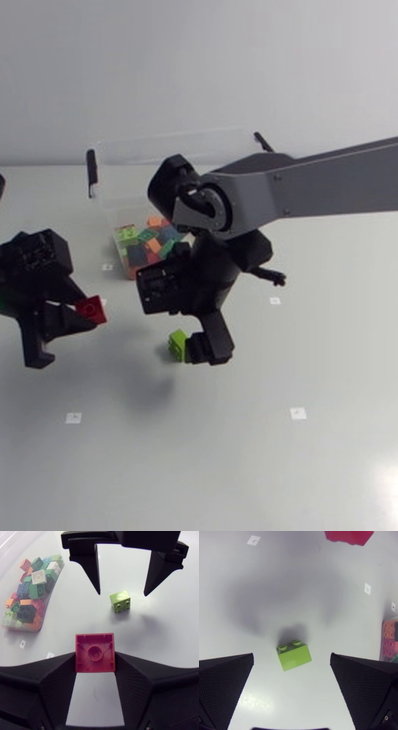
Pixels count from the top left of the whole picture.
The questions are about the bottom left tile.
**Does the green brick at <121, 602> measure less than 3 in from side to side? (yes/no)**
yes

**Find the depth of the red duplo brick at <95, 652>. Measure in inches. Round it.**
The distance from the camera to the red duplo brick at <95, 652> is 4 in.

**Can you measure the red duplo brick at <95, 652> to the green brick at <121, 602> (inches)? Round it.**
A straight line from the red duplo brick at <95, 652> to the green brick at <121, 602> would be 5 in long.

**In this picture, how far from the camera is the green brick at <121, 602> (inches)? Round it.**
The green brick at <121, 602> has a depth from the camera of 8 in.

